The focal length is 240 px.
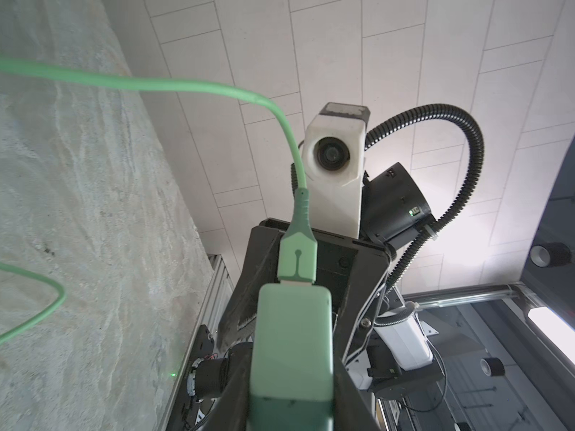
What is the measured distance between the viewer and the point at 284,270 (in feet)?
0.313

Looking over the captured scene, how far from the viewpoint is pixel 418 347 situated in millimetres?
368

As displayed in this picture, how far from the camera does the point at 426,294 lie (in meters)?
0.790

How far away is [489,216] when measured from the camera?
0.682 m

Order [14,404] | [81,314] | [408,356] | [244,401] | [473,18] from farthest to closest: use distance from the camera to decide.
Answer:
[473,18]
[408,356]
[81,314]
[14,404]
[244,401]

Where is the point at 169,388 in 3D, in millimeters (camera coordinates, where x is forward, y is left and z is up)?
(392, 196, -270)

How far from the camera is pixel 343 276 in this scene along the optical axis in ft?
0.547

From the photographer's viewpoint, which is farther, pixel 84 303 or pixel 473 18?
pixel 473 18

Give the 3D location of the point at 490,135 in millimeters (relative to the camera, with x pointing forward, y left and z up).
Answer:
(576, -486, 177)

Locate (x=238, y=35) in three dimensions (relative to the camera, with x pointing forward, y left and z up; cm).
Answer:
(45.3, 8.8, 30.6)

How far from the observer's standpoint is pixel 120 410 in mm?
294

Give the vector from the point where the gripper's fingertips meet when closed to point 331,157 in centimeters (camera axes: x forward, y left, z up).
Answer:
(7.4, -2.9, 9.1)

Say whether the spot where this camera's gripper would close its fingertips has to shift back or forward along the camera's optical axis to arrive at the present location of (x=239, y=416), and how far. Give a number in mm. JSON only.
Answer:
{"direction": "back", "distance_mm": 29}

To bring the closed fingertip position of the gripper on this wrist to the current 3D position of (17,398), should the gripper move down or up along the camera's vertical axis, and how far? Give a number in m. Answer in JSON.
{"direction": "down", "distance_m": 0.091}

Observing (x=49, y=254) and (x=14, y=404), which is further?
(x=49, y=254)

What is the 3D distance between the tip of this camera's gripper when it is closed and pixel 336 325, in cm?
5.3

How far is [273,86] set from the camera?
19.61 inches

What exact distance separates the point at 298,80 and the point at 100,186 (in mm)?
387

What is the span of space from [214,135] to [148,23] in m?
0.198

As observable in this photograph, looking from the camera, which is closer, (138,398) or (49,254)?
(49,254)

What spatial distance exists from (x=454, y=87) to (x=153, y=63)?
61.1cm

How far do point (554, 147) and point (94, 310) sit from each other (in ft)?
3.237

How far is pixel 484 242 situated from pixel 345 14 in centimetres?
71.0

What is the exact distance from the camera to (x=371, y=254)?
16.3 centimetres

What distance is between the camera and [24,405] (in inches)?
8.03

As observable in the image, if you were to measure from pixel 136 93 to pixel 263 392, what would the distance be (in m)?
0.517

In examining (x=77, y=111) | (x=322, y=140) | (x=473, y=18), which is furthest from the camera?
(x=473, y=18)
